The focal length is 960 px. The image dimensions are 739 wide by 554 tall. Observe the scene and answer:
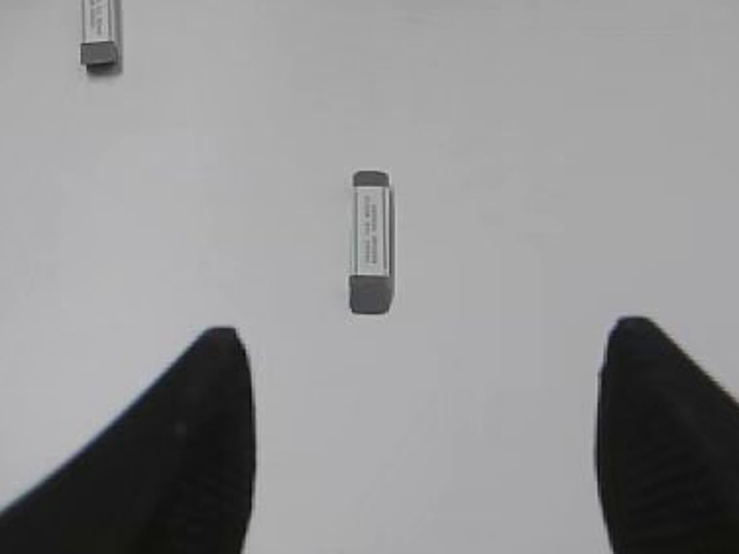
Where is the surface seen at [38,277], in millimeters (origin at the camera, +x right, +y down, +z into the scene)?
(-130, 0, 394)

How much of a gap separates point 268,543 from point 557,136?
0.217 m

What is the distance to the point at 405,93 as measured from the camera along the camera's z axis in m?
0.450

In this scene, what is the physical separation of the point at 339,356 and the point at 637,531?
27.3 cm

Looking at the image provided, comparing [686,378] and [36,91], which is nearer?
[686,378]

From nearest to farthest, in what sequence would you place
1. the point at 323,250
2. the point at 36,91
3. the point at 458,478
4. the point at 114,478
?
the point at 114,478
the point at 458,478
the point at 323,250
the point at 36,91

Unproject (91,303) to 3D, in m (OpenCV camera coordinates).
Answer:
(-0.108, 0.010, 0.388)

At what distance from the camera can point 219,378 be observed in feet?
0.342

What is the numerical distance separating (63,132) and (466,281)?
19.0 centimetres

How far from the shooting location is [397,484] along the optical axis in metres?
0.349

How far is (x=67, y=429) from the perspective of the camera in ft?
1.184

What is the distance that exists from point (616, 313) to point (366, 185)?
117mm

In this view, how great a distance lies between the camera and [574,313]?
38.6 cm

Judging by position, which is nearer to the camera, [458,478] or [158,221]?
[458,478]

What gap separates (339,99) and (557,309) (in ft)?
0.475

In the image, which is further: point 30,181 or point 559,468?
point 30,181

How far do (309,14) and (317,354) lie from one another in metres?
0.190

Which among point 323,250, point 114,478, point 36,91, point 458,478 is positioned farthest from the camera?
point 36,91

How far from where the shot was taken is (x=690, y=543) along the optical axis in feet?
0.291

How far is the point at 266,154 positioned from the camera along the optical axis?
1.406 feet

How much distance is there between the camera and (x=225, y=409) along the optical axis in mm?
106

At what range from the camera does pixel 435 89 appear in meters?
0.450

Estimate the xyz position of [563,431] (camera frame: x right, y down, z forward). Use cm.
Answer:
(7.2, 5.7, 36.0)
